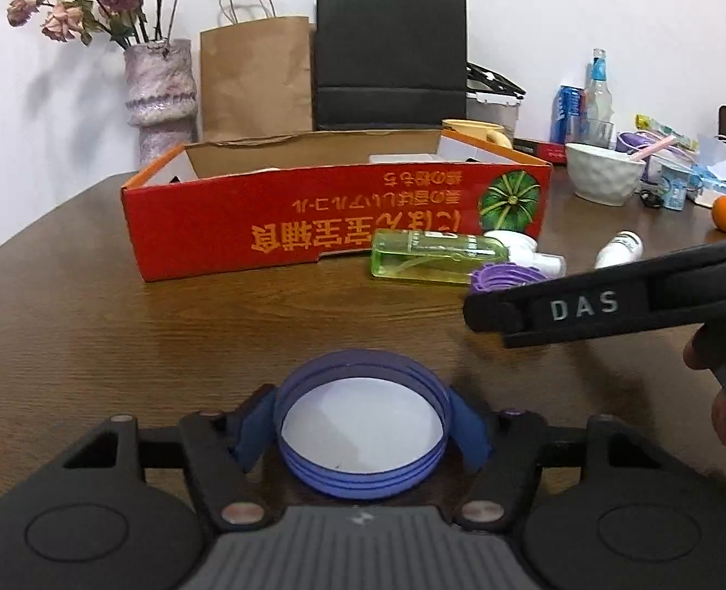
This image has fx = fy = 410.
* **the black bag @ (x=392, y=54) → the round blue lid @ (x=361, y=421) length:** 61.6 centimetres
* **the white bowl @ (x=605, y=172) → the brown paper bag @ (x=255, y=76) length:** 56.5 centimetres
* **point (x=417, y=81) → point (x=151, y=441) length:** 65.7 centimetres
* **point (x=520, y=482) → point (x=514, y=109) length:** 71.6 centimetres
